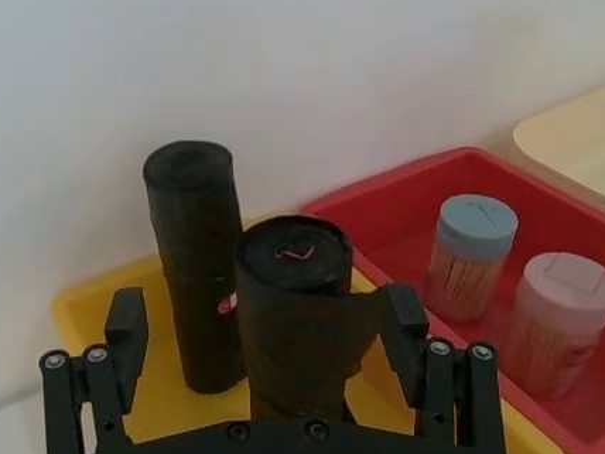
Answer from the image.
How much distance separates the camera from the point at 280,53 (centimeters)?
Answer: The camera is separated from the point at 280,53 by 34 cm.
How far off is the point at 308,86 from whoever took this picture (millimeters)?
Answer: From where the picture was taken, the point at 308,86 is about 368 mm away.
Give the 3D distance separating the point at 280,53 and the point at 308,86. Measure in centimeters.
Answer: The distance of the point at 280,53 from the point at 308,86 is about 3 cm.
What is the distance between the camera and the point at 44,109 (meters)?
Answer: Relative to the camera, the point at 44,109 sits at a depth of 0.28 m.
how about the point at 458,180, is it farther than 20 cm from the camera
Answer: yes
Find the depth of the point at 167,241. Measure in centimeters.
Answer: Relative to the camera, the point at 167,241 sits at a depth of 27 cm.
